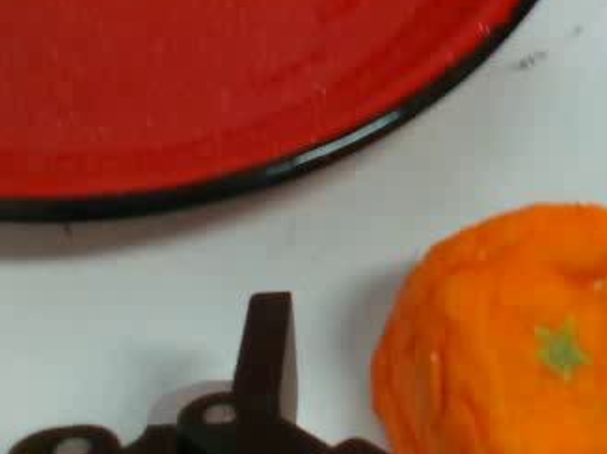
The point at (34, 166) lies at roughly 25.1 centimeters from the camera.
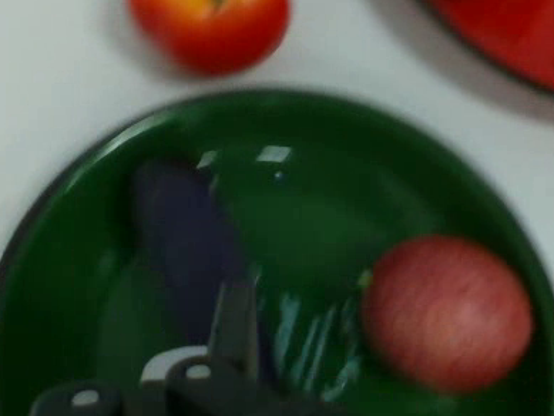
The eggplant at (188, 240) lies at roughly 32.7 centimeters from the camera.
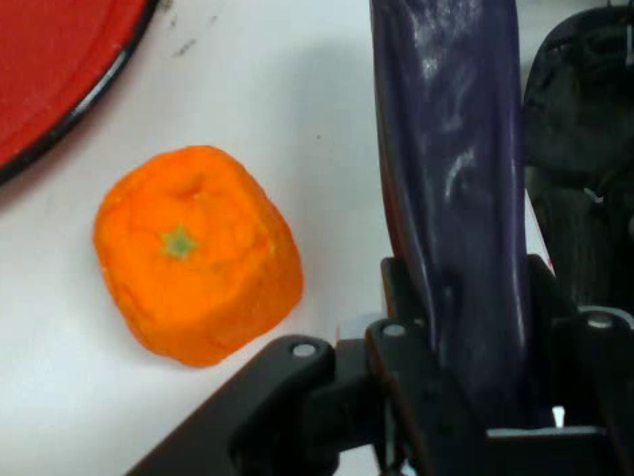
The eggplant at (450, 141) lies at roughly 17.1 centimeters from the camera.
